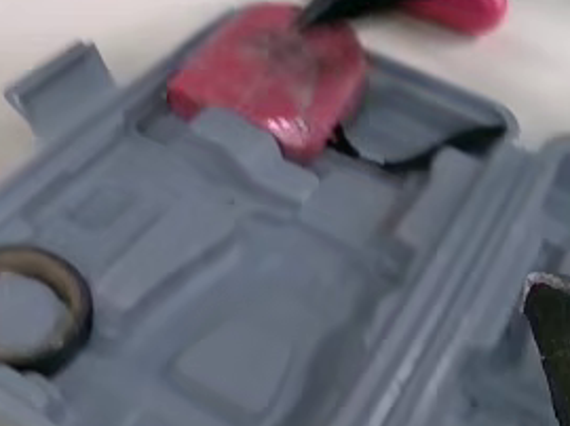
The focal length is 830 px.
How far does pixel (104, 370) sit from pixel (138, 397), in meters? 0.012 meters
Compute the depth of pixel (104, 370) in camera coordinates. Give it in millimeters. 212 millimeters
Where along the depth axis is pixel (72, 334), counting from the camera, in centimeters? 21.3 centimeters
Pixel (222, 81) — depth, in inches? 11.7 inches
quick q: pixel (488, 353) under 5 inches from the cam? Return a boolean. False
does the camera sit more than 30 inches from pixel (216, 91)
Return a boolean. False
